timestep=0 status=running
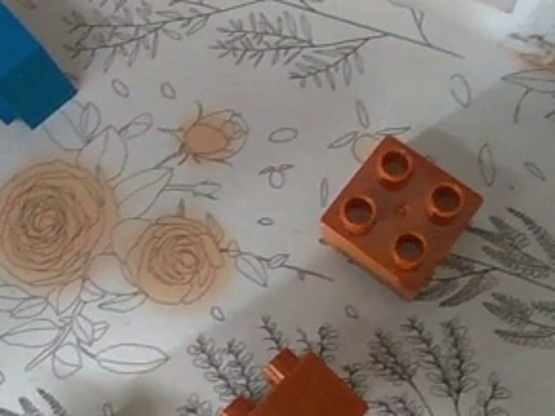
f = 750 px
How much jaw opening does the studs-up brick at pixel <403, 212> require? ~3.1 cm.
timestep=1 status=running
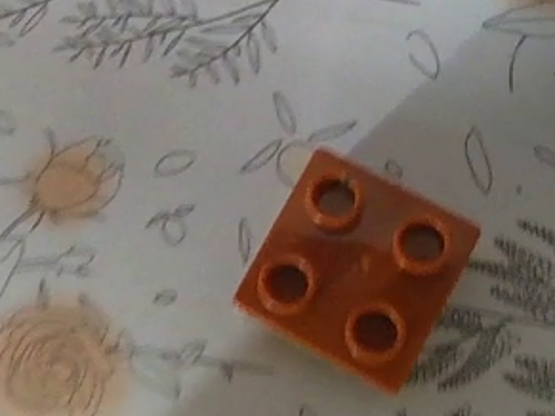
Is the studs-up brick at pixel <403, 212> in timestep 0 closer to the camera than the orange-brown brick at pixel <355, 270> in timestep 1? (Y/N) N.
